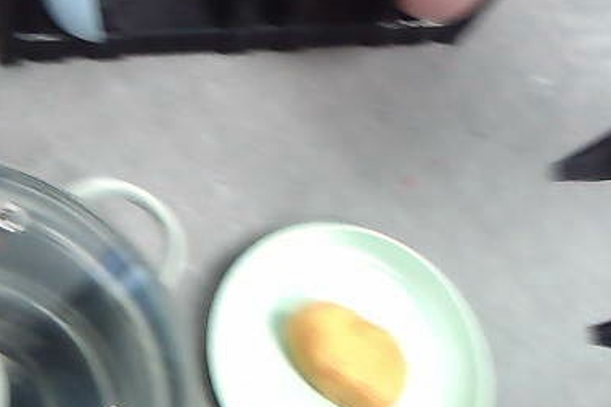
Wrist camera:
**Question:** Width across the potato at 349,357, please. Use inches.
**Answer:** Around 2.2 inches, I'd say.

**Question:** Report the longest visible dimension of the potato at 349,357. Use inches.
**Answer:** About 3.5 inches, I think.

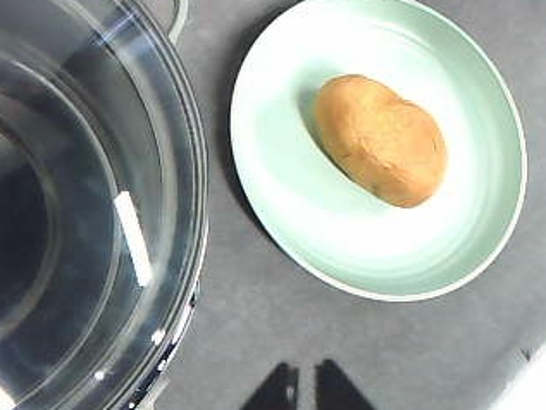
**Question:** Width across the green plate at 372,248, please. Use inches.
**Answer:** Around 8.0 inches, I'd say.

